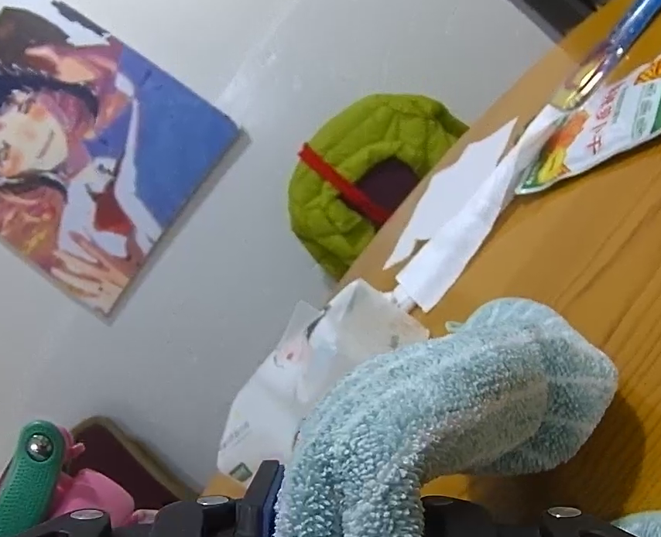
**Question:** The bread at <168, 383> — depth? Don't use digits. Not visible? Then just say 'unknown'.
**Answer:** unknown

